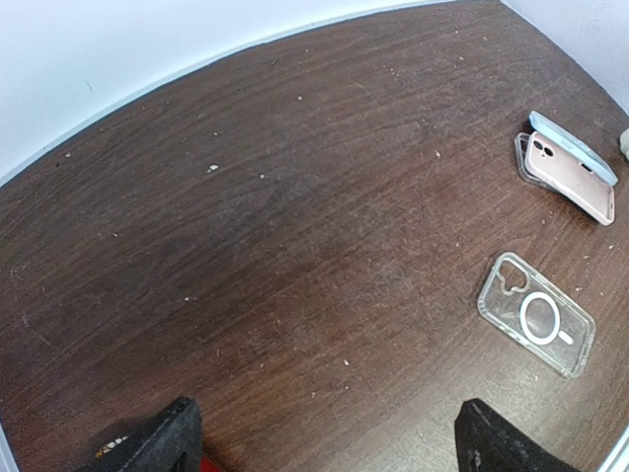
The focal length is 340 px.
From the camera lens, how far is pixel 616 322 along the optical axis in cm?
29.1

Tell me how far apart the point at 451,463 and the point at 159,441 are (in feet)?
0.91

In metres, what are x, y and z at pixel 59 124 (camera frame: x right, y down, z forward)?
(-0.357, -0.158, 0.369)

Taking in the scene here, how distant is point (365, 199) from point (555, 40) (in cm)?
69.7

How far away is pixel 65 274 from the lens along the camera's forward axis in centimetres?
29.4

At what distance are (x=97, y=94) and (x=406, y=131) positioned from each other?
41.4 cm

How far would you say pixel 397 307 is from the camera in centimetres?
29.7

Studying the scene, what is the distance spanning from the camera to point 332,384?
0.27m

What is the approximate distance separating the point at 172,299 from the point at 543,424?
38.1 cm

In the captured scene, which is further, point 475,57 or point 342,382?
point 475,57

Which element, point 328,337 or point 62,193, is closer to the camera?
point 328,337

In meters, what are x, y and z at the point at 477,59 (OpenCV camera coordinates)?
(0.263, -0.291, 0.462)

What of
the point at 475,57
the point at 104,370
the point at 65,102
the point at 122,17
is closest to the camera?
the point at 104,370

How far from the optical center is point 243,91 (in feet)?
1.31

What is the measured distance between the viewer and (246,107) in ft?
1.27

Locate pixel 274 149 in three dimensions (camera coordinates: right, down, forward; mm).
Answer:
(-43, -94, 362)

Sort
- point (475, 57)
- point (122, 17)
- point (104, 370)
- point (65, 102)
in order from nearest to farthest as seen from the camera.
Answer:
point (104, 370), point (122, 17), point (65, 102), point (475, 57)

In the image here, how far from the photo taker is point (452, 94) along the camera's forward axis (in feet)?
1.37

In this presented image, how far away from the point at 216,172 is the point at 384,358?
248 millimetres

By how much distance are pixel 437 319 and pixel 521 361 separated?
0.10 metres

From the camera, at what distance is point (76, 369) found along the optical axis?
25.7 cm

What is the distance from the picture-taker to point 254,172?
349 mm

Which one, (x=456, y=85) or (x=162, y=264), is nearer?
(x=162, y=264)
